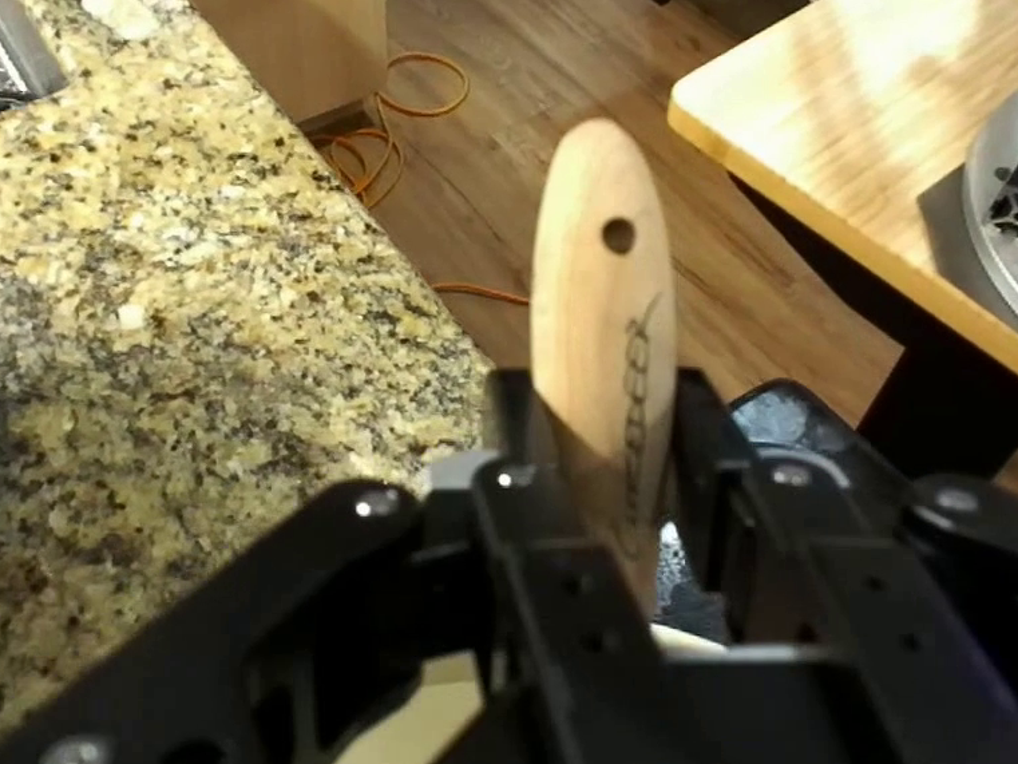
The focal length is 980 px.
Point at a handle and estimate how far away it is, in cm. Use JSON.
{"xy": [602, 303], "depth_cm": 14.7}
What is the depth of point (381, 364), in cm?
44.8
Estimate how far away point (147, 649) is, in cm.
9.4
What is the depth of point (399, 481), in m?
0.410
